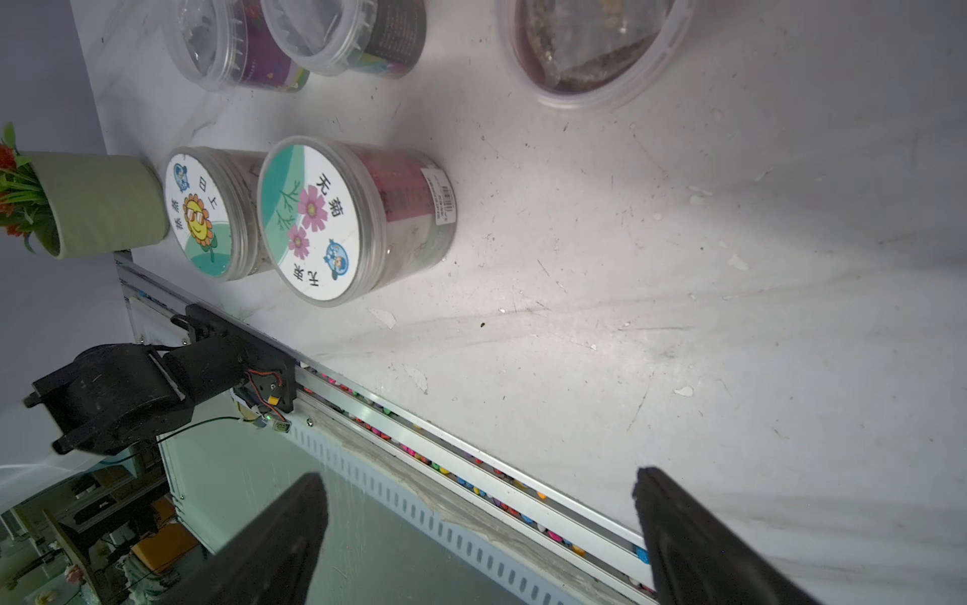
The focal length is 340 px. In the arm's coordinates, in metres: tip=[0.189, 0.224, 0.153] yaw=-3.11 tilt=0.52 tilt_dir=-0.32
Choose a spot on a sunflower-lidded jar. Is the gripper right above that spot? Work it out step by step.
Sunflower-lidded jar: pixel (209, 177)
Spot straight below the gripper: (585, 321)
Offset right in the image ≈ -0.213 m
Offset up in the image ≈ 0.080 m
Image right, in the arm's axes = (cos(yaw), sin(yaw)) = (cos(-3.11), sin(-3.11)) = (-1.000, -0.032)
Image up, in the arm's axes = (-sin(yaw), cos(yaw)) = (0.032, -1.000)
Move = offset right × image right + offset up × image up = -0.213 × (-1.000, -0.032) + 0.080 × (0.032, -1.000) = (0.216, -0.073) m
Target = tip + move = (0.189, 0.224) + (0.216, -0.073) = (0.405, 0.151) m
Distance to move = √(0.216² + (-0.073)²) = 0.228 m
Lined up (within 0.02 m)? 0.228 ≥ 0.02, so no
